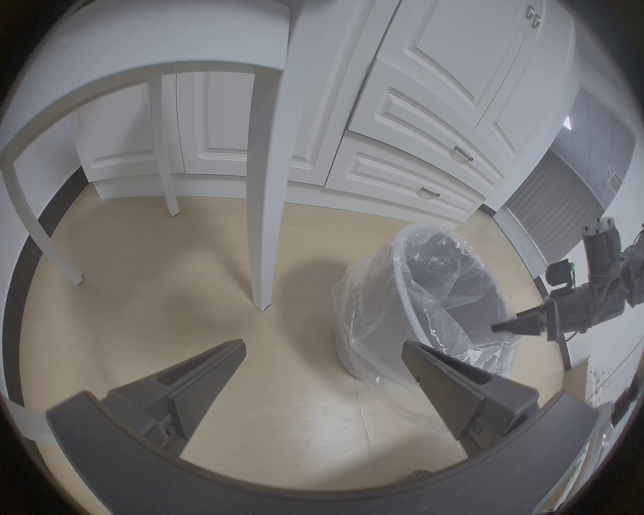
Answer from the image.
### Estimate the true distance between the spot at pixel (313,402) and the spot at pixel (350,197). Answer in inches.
Roughly 22.4 in.

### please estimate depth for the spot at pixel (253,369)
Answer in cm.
Roughly 25.9 cm.

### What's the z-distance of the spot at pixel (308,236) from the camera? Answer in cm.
Roughly 48.4 cm.

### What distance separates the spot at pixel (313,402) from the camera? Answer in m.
Roughly 0.252 m.

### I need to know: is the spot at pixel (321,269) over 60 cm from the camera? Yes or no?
No.

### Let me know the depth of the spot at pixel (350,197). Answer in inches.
Roughly 22.4 in.

